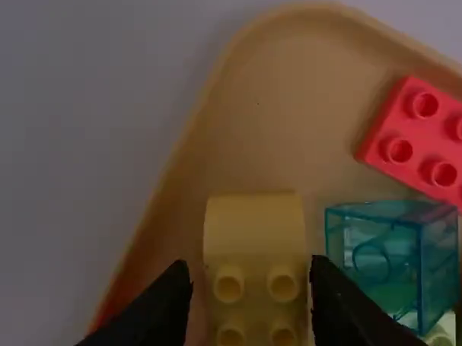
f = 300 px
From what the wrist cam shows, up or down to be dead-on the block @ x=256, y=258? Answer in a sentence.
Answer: Nudge it up.
